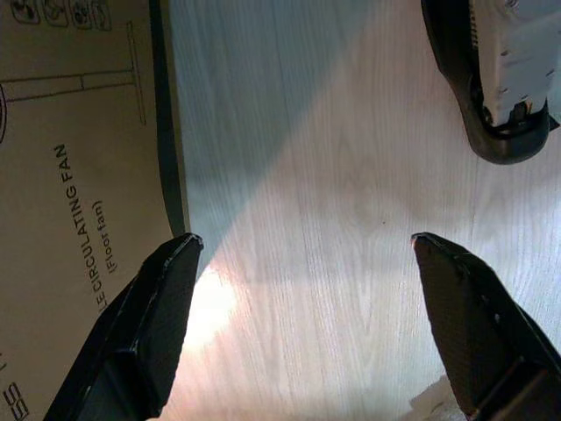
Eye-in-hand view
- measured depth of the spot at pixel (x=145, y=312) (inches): 2.9
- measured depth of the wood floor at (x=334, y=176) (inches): 16.0
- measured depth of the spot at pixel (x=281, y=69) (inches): 14.1
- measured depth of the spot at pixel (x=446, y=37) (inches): 12.2
